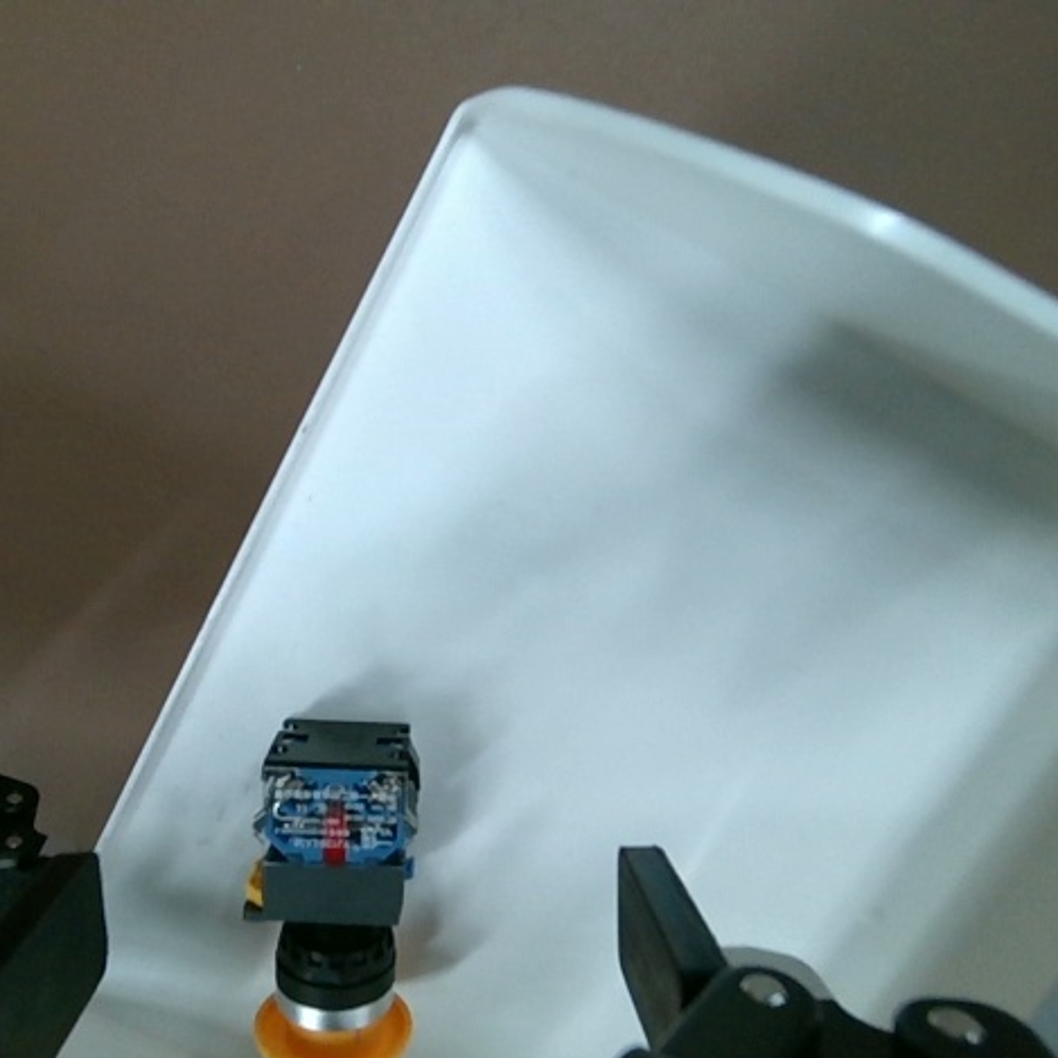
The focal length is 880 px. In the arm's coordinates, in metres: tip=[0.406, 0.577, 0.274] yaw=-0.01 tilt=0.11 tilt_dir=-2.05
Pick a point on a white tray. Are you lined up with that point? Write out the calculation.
White tray: at (700, 495)
Going straight down, the gripper lands at: (379, 762)
Error right in the picture ~ 0.078 m
Error up in the picture ~ 0.059 m
Picture right, in the arm's axes = (cos(yaw), sin(yaw)) = (cos(-0.01), sin(-0.01)) = (1.000, -0.010)
Picture up, in the arm's axes = (-sin(yaw), cos(yaw)) = (0.010, 1.000)
Move = error right * picture right + error up * picture up = 0.078 * (1.000, -0.010) + 0.059 * (0.010, 1.000) = (0.079, 0.058) m
Target = tip + move = (0.406, 0.577) + (0.079, 0.058) = (0.485, 0.635) m
Distance to move = sqrt(0.079**2 + 0.058**2) = 0.098 m
Lined up (within 0.02 m)? 0.098 >= 0.02, so no
